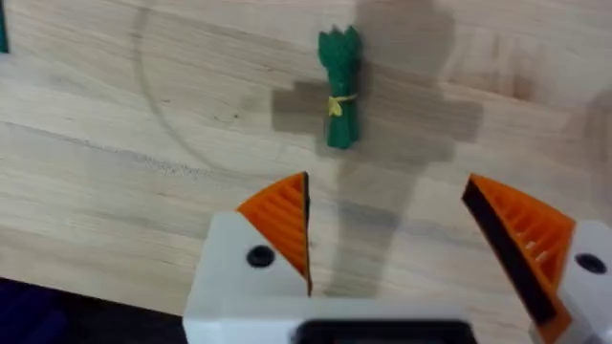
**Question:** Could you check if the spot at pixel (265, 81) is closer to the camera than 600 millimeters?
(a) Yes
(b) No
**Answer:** a

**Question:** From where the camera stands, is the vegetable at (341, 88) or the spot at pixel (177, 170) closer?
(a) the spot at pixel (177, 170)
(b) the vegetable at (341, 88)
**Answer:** b

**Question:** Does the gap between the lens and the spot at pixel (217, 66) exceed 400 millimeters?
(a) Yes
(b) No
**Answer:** b

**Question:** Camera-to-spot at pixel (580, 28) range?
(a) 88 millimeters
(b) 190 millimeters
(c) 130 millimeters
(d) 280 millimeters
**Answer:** d

